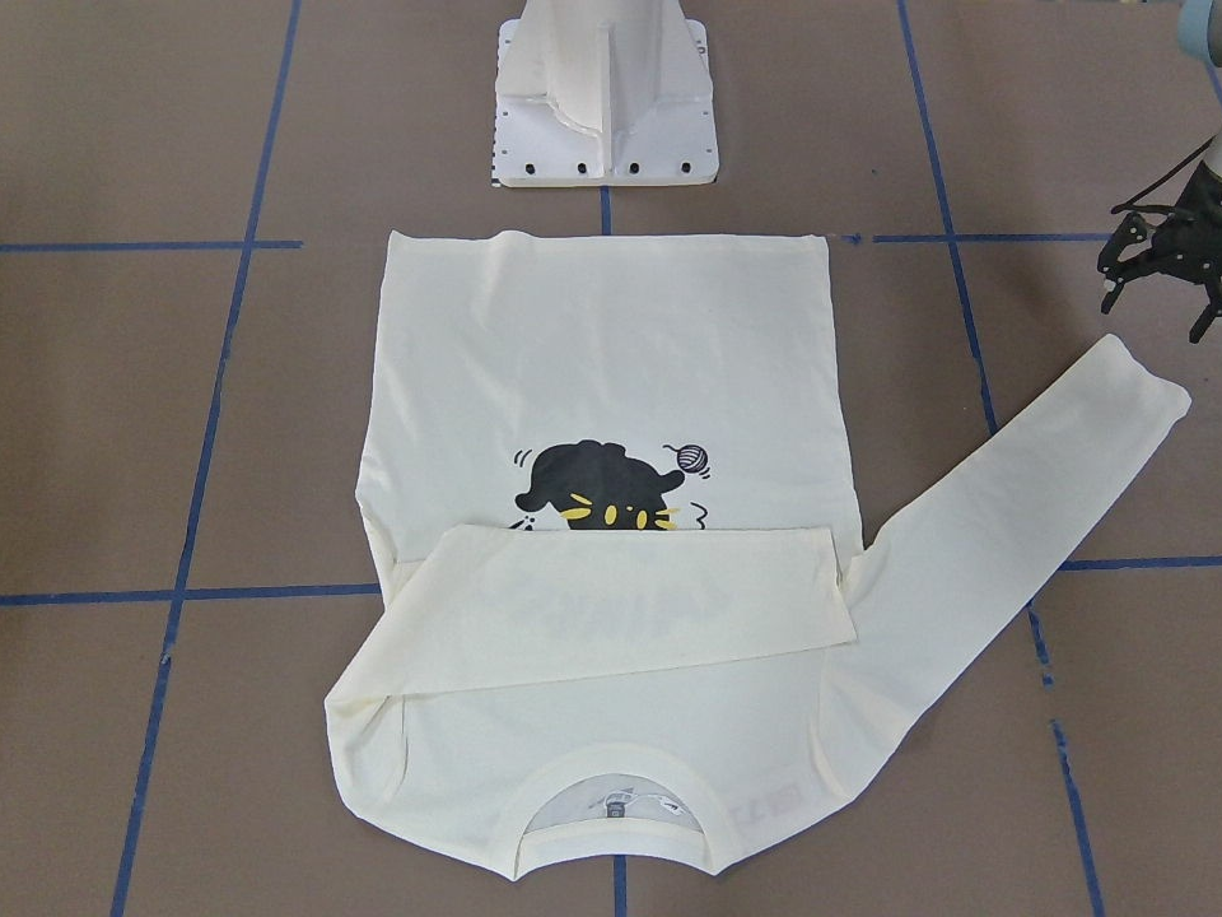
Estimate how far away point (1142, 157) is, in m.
1.085
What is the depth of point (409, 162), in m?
1.029
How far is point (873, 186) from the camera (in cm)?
105.6
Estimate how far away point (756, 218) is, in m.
1.021
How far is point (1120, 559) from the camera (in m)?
0.865
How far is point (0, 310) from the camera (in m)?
0.924
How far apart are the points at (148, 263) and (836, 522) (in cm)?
79.5
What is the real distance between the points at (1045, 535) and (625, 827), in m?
0.491
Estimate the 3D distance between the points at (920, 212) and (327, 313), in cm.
68.3
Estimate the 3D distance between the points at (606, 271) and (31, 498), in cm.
60.9
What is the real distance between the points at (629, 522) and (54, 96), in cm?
88.7
